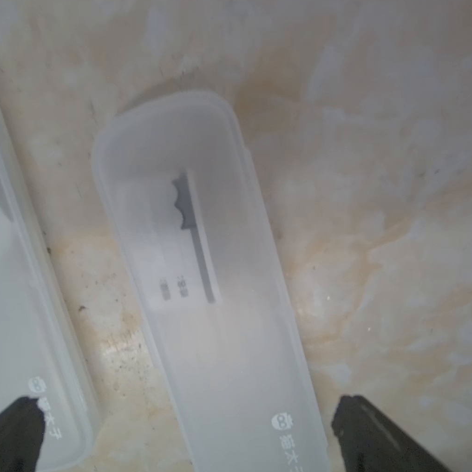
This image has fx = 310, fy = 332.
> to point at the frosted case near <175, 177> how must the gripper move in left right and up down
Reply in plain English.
About 0.9 centimetres to the left and 3.3 centimetres up.
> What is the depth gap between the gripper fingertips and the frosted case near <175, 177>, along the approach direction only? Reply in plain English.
Something like 9.2 centimetres.
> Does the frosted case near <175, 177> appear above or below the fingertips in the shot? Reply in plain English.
The frosted case near <175, 177> appears above the fingertips in the shot.
